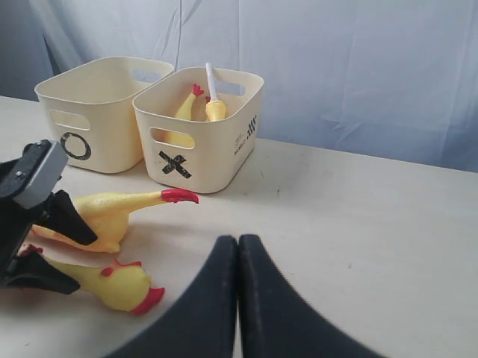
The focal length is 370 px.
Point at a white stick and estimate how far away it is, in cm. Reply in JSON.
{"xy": [210, 74], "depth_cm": 74.5}
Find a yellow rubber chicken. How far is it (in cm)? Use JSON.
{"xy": [105, 212], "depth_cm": 48.0}
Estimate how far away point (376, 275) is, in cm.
49.3
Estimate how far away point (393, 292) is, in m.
0.47
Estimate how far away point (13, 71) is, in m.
1.33
